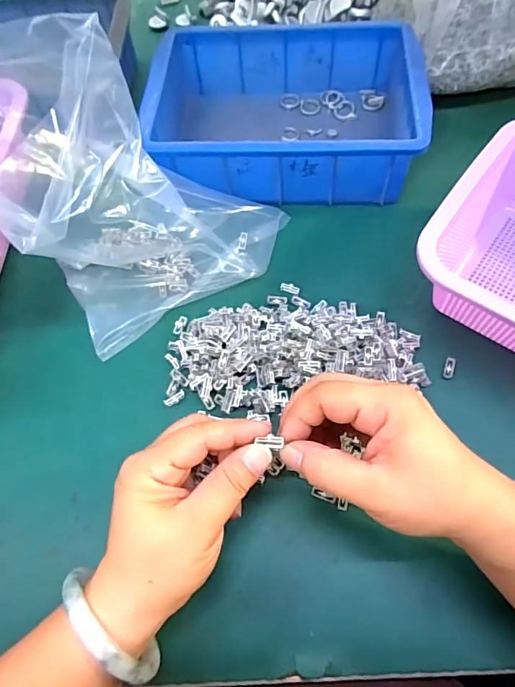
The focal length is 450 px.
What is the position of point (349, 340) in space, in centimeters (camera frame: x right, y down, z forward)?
(6.7, -0.2, 33.0)

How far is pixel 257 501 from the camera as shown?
30.7 centimetres

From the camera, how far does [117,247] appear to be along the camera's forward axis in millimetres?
401

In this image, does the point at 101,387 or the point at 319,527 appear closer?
the point at 319,527

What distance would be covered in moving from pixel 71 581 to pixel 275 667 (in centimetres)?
12.9

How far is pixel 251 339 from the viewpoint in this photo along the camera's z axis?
13.61 inches

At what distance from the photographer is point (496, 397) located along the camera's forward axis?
333 mm

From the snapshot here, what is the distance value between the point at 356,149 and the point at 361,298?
0.120 metres

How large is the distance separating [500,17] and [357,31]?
13.1cm

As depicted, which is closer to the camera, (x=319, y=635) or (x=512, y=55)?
(x=319, y=635)

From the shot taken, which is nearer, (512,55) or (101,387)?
(101,387)

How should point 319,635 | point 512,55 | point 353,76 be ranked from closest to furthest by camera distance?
1. point 319,635
2. point 512,55
3. point 353,76

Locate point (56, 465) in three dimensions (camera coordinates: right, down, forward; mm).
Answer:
(-144, 87, 324)

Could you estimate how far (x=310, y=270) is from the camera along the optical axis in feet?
1.286

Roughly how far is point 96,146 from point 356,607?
0.321 meters

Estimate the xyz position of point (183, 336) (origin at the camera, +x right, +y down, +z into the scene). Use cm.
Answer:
(-5.9, -0.5, 36.1)

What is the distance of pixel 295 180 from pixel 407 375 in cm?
19.9

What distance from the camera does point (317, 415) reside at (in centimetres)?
24.0

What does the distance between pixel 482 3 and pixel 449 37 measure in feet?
0.124

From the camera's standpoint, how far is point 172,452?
234mm

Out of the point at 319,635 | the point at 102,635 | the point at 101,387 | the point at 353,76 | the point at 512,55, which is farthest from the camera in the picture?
the point at 353,76

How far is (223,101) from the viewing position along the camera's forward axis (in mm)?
495

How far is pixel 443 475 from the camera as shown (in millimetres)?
216
